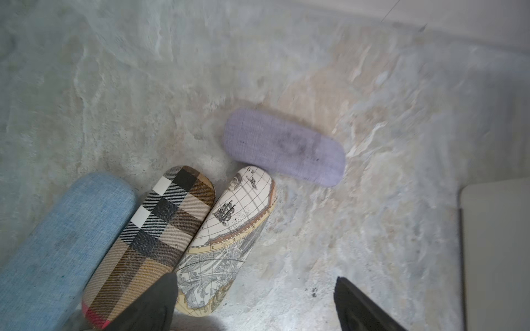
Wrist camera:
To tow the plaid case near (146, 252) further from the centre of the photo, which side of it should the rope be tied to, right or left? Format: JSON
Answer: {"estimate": "left"}
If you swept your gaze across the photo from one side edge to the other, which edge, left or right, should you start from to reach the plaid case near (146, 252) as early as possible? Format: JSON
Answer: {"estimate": "left"}
